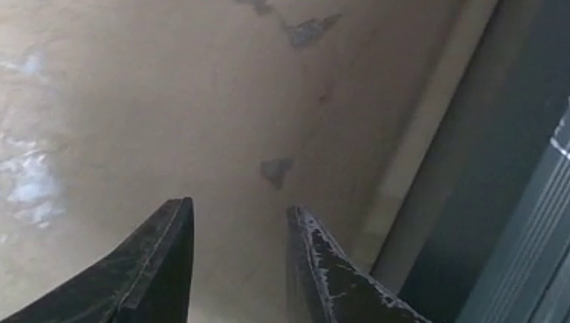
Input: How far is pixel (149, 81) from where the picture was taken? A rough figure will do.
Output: About 278 millimetres
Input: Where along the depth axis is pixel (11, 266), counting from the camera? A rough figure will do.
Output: About 289 millimetres
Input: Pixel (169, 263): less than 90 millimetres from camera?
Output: No
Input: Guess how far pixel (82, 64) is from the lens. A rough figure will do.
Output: About 264 millimetres
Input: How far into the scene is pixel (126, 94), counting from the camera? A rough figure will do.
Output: About 276 millimetres
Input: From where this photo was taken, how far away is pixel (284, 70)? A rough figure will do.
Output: About 301 millimetres
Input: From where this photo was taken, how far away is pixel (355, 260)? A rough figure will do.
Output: About 366 millimetres
